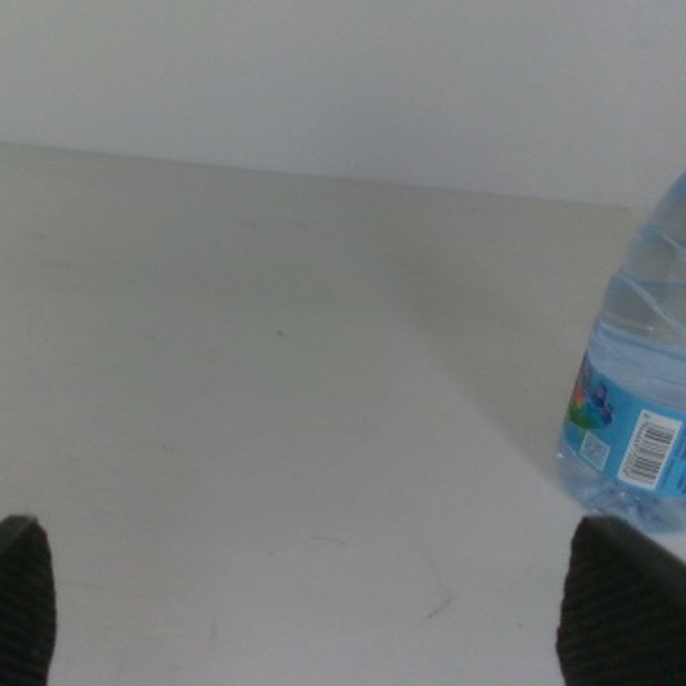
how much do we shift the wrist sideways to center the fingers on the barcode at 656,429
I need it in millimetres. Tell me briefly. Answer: My estimate is 132 mm right.
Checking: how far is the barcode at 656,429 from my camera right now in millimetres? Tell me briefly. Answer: It's 312 mm away.
